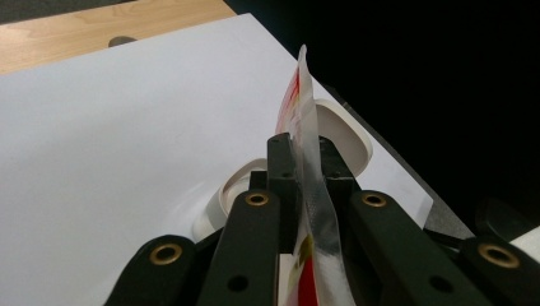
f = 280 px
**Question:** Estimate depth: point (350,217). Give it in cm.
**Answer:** 7.3 cm

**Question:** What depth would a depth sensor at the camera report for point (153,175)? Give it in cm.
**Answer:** 30.6 cm

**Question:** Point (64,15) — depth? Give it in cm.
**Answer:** 38.3 cm

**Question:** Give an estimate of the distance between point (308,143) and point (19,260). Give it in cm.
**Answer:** 26.9 cm

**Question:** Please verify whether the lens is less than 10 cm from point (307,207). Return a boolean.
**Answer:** true

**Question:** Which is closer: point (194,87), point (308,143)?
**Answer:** point (308,143)

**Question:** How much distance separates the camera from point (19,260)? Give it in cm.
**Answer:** 22.3 cm

